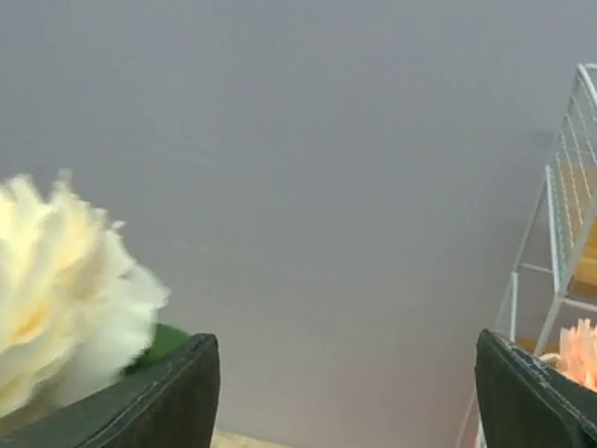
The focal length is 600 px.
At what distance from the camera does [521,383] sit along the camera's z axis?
10.5 cm

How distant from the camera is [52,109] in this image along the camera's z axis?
1.969 feet

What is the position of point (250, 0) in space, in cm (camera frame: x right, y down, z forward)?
(-3.8, -18.0, 50.7)

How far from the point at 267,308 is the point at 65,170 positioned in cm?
24.2

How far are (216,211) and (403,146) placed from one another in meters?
0.194

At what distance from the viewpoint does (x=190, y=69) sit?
0.545 metres

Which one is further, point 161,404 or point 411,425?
point 411,425

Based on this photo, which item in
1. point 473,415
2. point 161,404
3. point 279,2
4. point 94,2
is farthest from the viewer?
point 473,415

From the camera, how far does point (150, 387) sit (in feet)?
0.345

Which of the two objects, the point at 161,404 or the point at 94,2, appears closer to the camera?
the point at 161,404

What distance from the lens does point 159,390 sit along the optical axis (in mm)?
104

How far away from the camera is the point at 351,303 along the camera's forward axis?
23.59 inches

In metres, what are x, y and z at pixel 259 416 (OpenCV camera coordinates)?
(-0.045, 0.225, 0.694)

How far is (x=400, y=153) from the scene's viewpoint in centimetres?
52.3

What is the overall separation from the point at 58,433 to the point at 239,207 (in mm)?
506

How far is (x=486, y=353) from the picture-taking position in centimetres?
13.4

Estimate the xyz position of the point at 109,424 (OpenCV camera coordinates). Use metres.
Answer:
(-0.028, 0.029, 0.088)

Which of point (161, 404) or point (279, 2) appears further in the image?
point (279, 2)

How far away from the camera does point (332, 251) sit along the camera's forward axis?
0.580 m

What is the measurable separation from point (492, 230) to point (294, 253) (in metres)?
0.189

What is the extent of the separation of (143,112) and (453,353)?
0.378 metres

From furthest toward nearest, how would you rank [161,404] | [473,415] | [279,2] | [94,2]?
[473,415]
[94,2]
[279,2]
[161,404]

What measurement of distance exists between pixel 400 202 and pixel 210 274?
215 mm
